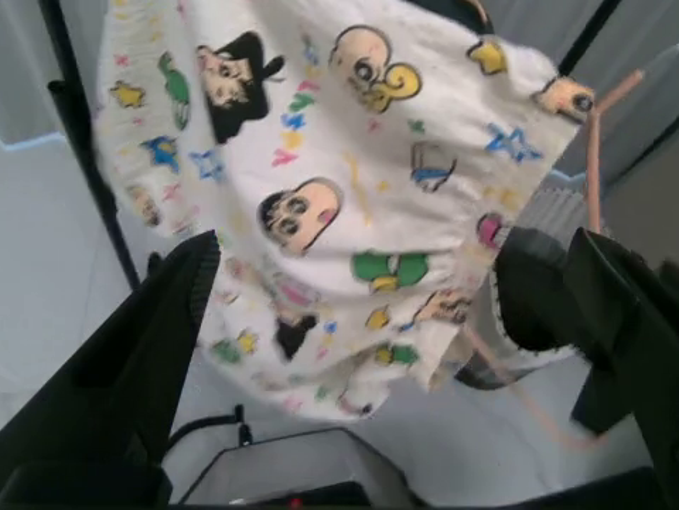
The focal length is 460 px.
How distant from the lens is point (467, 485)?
111.3 centimetres

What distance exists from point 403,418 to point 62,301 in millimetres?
937

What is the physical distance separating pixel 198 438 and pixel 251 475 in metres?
0.298

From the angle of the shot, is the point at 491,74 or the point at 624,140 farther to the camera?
the point at 624,140

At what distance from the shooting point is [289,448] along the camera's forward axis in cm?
87.2

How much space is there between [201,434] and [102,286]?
484 mm

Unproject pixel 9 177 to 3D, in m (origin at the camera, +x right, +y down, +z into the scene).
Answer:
(-0.968, -0.226, 1.365)

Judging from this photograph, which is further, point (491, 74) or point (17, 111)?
point (17, 111)

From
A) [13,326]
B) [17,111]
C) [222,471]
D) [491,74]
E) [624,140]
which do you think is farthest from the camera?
[624,140]

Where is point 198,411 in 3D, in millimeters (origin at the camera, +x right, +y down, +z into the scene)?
(-340, 380, 1116)

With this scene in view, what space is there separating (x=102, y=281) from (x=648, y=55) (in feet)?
5.946

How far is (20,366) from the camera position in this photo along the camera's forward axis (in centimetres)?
109.5

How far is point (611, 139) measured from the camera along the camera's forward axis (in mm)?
1738

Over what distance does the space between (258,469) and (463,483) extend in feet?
1.828

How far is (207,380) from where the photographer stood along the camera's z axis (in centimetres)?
115.9

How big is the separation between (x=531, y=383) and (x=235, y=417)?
2.756ft

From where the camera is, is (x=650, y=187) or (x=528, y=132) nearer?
(x=528, y=132)

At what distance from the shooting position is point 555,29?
1371 mm

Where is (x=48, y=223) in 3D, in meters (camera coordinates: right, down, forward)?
(-0.819, -0.089, 1.311)

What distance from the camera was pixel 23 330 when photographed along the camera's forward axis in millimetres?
1140

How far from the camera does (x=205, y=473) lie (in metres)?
0.824

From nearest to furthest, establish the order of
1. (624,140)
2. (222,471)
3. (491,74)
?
(491,74)
(222,471)
(624,140)

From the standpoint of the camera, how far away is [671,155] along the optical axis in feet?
4.879
